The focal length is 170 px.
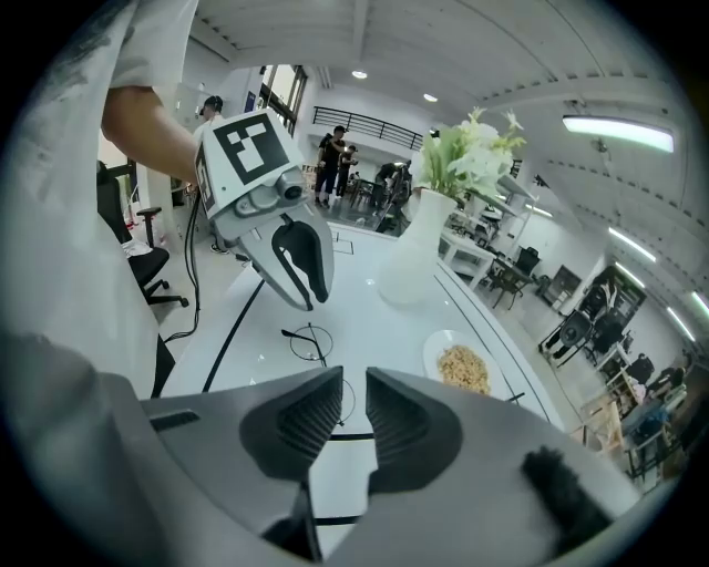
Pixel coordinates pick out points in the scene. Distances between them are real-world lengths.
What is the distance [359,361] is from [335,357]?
0.032 m

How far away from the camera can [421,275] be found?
26.9 centimetres

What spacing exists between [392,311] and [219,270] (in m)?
1.707

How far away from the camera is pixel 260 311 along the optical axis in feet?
0.734

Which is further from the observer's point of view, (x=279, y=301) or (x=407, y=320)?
(x=407, y=320)

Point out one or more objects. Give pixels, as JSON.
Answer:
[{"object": "glasses", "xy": [310, 341]}]

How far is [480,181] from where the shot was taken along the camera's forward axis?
0.476 feet

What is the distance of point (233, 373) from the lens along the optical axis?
0.144 meters

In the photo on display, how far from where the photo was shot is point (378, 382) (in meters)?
0.091

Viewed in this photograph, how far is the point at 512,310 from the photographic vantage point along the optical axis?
92.32 inches

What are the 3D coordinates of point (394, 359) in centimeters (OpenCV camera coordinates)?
(5.1, 10.3, 21.5)

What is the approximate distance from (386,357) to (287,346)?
13.1cm

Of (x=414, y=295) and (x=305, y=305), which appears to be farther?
(x=414, y=295)

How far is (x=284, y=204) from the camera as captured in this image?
0.149 meters

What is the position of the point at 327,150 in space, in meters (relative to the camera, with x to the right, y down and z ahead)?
(-0.541, -2.401, 2.480)

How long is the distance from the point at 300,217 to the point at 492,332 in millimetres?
441

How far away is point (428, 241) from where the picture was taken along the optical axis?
0.249 metres

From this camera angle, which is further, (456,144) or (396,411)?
(456,144)
